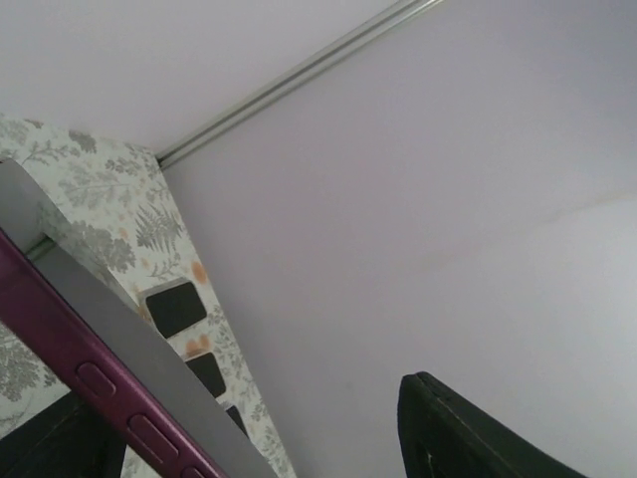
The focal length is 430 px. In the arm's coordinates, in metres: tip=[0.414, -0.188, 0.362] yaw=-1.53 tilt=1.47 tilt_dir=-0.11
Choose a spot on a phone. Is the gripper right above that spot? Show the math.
Phone: at (1, 236)
Spot straight below the gripper: (219, 411)
Gap right in the image ≈ -0.062 m
Gap up in the image ≈ -0.013 m, after correcting for the viewing angle (in raw pixels, the point is above the landing spot)
Image right, in the arm's axes = (cos(yaw), sin(yaw)) = (cos(-1.53), sin(-1.53)) = (0.041, -0.999)
Image up, in the arm's axes = (-sin(yaw), cos(yaw)) = (0.999, 0.041)
Move = gap right × image right + gap up × image up = -0.062 × (0.041, -0.999) + (-0.013) × (0.999, 0.041) = (-0.016, 0.061) m
New position = tip + move = (0.414, -0.188) + (-0.016, 0.061) = (0.398, -0.127) m
Distance to move = √((-0.016)² + 0.061²) = 0.063 m
Lined up (within 0.02 m)? 0.063 ≥ 0.02, so no
